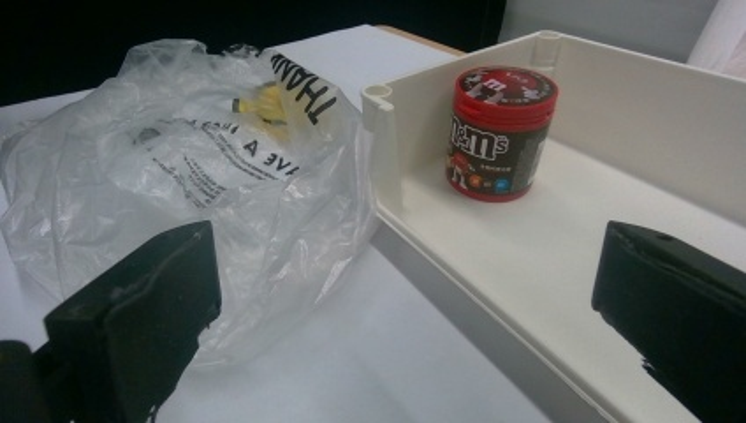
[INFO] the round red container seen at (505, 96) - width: 5.6 centimeters
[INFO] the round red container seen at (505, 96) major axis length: 9.0 centimeters
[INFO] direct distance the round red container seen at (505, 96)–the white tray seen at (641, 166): 14.0 centimeters
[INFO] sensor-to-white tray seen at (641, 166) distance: 28.6 centimeters
